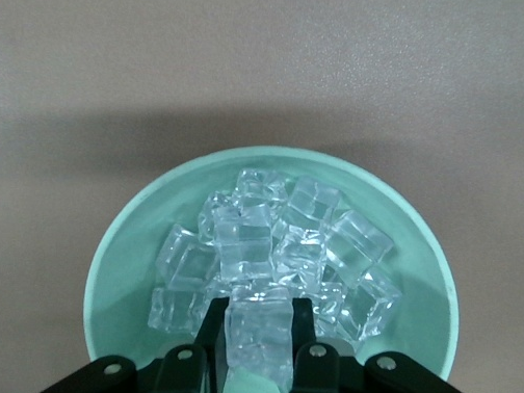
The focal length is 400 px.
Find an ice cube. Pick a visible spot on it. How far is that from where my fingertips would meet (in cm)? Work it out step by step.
Where the fingertips would meet: at (260, 321), depth ≈ 16.4 cm
Ice cube: at (175, 309), depth ≈ 17.0 cm
Ahead = object depth - fingertip depth = 17.0 - 16.4 = 0.6 cm
Right of the fingertips ≈ -3.7 cm
Down from the fingertips ≈ -0.3 cm
Straight-line distance = √(ahead² + right² + down²) = √(0.6² + (-3.7)² + (-0.3)²) = 3.8 cm
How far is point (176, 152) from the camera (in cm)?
18.5
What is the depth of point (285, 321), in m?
0.161
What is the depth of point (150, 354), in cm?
17.0
